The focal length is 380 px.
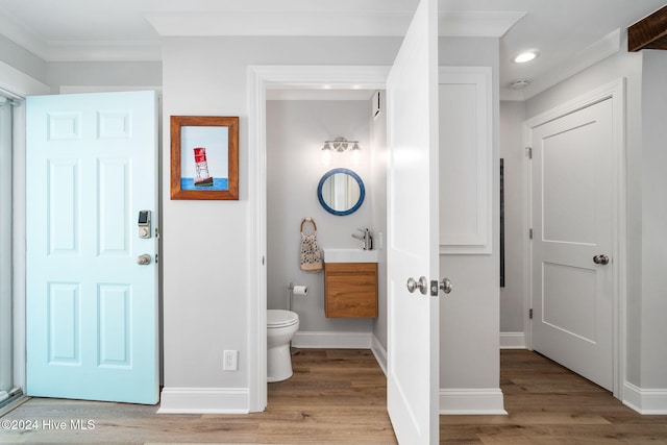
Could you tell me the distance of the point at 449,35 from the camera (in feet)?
7.47

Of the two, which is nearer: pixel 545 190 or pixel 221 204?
pixel 221 204

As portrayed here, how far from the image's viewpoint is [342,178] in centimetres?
357

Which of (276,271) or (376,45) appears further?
(276,271)

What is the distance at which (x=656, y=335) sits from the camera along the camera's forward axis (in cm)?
228

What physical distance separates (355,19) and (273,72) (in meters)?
0.57

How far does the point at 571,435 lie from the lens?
6.77ft

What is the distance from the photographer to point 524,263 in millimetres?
3459

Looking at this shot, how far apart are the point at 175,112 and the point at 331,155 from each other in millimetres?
1590

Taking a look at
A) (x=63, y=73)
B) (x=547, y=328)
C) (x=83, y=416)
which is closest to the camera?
(x=83, y=416)

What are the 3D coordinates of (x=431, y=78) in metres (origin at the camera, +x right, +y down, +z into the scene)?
(0.36, -0.52, 1.39)

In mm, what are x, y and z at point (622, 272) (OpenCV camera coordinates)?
(1850, 320, 2457)

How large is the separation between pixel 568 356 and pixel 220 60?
3.28 m

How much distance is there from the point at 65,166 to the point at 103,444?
1.64 meters

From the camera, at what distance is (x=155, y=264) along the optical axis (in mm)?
2365

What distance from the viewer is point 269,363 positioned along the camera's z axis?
274cm

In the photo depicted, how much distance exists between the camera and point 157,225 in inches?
94.5

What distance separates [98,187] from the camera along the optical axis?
239cm

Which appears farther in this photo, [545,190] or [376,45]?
[545,190]

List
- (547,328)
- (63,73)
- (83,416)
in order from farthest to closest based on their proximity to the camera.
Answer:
(547,328) → (63,73) → (83,416)

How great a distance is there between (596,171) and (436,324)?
2.11m

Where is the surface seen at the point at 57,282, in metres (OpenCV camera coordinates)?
(-1.74, 0.38, 2.43)

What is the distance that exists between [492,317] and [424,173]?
1.28 metres
